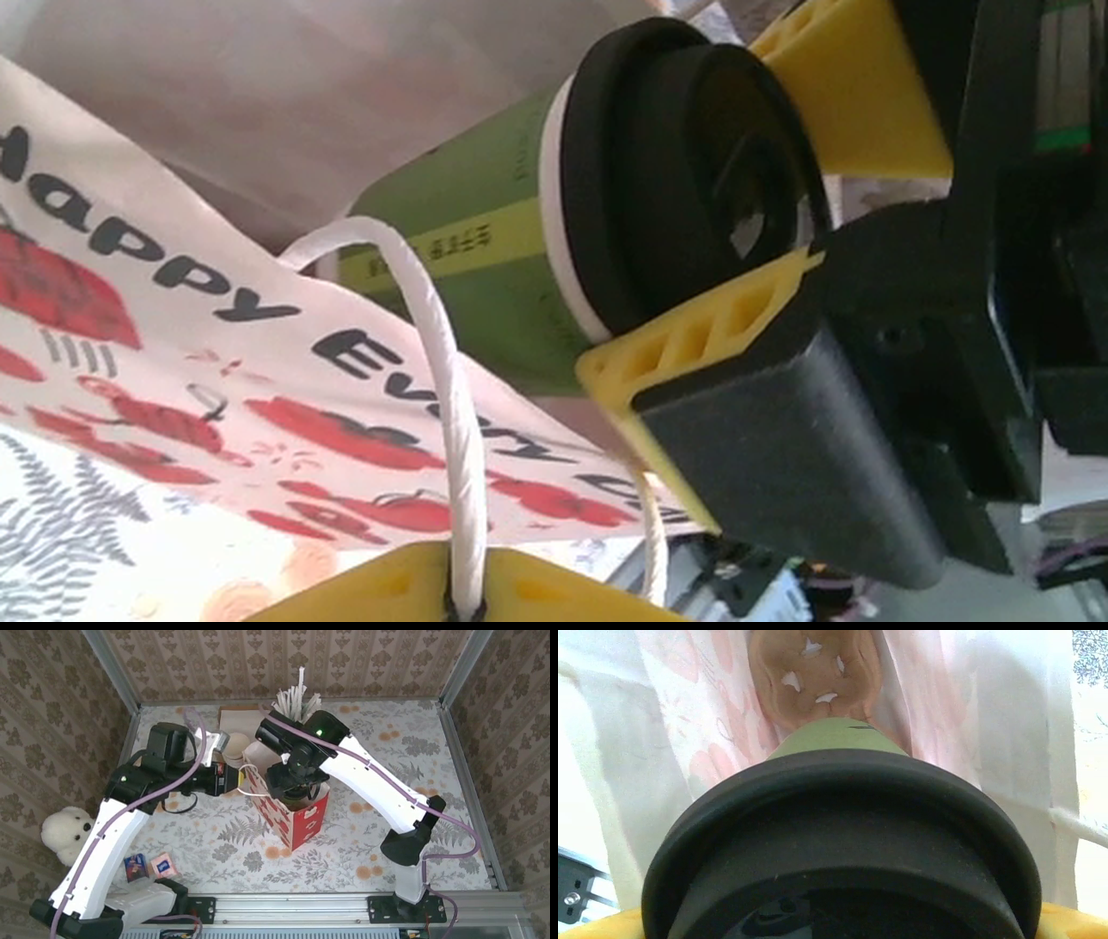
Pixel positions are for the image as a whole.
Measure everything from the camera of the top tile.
If the gripper moves 12 cm in the direction it points, is it still short of the paper bag located at (184, 89), or not? (yes/no)
Answer: Yes.
what's the side-to-side gap from the fingers to the takeout coffee located at (473, 245)
(in cm)
Answer: Right: 0.3 cm.
Estimate the sideways and vertical offset of the paper bag located at (184, 89) from the gripper's line of sight. (in cm)
Answer: Left: 9.8 cm, up: 0.3 cm.
Would the hand remain short of the takeout coffee located at (473, 245) following a 5 cm forward move along its axis? (yes/no)
Answer: Yes.
